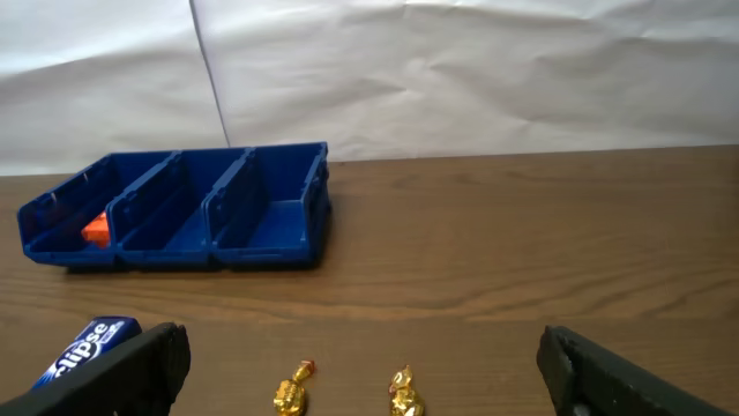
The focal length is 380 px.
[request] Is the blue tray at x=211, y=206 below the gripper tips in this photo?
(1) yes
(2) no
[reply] (2) no
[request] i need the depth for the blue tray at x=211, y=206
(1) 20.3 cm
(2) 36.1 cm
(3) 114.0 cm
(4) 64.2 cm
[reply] (2) 36.1 cm
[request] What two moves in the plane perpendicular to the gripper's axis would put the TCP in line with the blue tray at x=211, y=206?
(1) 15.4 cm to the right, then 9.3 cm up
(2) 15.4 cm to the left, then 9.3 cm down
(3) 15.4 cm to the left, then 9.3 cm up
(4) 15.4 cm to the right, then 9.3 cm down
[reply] (2) 15.4 cm to the left, then 9.3 cm down
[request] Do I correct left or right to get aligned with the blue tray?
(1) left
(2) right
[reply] (1) left
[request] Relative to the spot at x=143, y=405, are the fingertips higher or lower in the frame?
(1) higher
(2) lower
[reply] (1) higher
